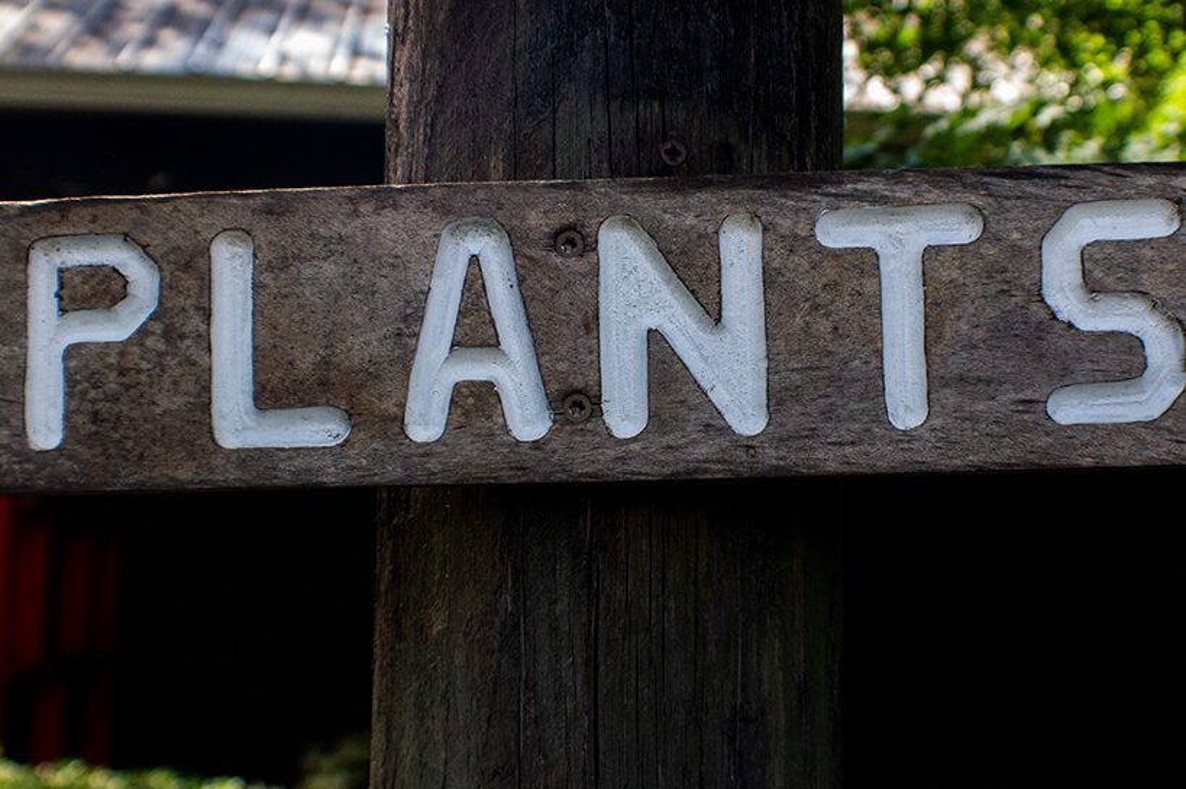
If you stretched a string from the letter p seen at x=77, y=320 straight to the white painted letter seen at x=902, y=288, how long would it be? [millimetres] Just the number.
252
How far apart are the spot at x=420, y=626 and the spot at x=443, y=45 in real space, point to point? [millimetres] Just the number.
186
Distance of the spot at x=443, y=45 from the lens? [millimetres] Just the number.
598
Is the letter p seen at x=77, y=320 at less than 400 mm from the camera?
No.
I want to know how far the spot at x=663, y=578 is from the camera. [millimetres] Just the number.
577
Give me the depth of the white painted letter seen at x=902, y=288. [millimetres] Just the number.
556
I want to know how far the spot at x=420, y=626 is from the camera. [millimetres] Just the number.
587
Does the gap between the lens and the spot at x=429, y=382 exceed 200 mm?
Yes.
